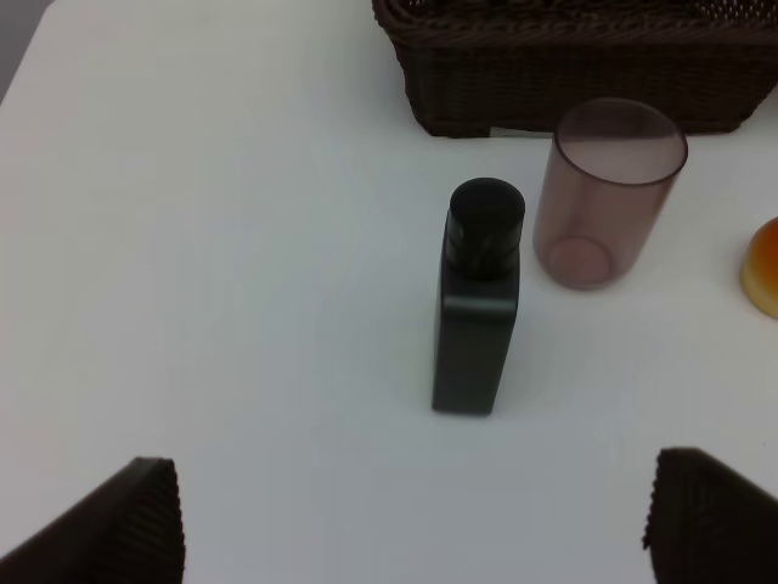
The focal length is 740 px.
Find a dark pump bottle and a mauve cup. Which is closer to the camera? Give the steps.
Dark pump bottle: at (479, 258), depth ≈ 30.5 cm
Mauve cup: at (616, 158), depth ≈ 40.2 cm
Depths: 30.5 < 40.2
Closer to the camera: dark pump bottle
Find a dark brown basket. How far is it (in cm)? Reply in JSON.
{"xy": [488, 63], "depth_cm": 44.5}
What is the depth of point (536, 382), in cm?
39.8
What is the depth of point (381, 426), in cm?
38.1
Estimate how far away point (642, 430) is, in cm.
38.2
